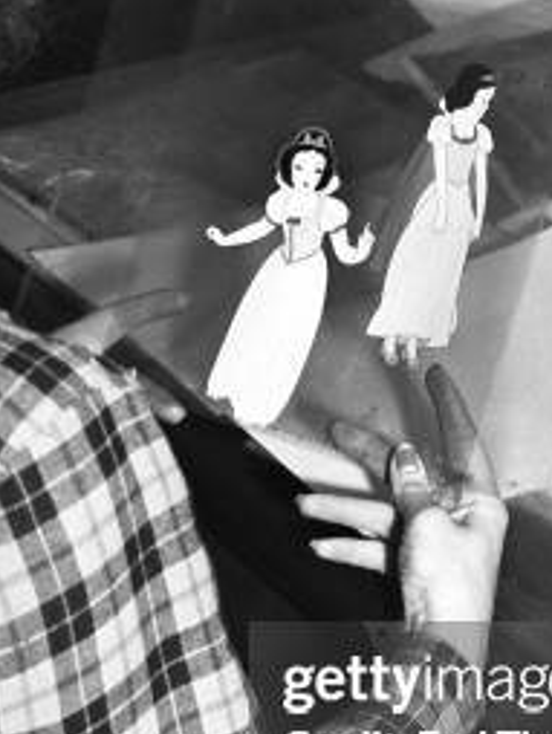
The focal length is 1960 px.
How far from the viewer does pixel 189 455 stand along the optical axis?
1.04m

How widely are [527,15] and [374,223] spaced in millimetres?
462

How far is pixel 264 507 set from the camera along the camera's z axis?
1.00 metres

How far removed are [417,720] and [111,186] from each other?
395 millimetres

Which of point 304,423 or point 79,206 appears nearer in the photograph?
point 304,423

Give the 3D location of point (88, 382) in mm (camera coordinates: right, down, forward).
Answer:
(-75, 6, 784)

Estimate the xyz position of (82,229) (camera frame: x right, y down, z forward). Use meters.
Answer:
(-0.11, -0.08, 1.16)

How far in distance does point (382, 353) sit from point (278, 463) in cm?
8

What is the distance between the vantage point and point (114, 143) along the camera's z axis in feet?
3.99

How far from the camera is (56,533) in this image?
2.52 feet

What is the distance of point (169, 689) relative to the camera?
0.82m

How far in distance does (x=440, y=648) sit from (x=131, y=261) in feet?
1.02

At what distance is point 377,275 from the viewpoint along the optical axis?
0.99 m

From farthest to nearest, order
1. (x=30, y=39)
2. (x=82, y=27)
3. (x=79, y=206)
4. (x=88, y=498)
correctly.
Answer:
(x=82, y=27), (x=79, y=206), (x=30, y=39), (x=88, y=498)

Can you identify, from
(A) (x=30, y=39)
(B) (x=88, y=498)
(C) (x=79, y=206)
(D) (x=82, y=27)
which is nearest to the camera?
(B) (x=88, y=498)

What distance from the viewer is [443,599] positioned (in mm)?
916

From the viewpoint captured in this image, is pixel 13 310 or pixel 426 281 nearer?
pixel 426 281

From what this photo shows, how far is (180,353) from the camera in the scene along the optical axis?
103 centimetres

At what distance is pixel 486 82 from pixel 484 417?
18 cm

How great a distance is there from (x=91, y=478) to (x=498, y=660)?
0.25 m

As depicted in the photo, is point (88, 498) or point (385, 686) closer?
point (88, 498)

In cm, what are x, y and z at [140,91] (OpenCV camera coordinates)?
(-9, -17, 124)

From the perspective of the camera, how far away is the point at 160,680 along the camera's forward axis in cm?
81
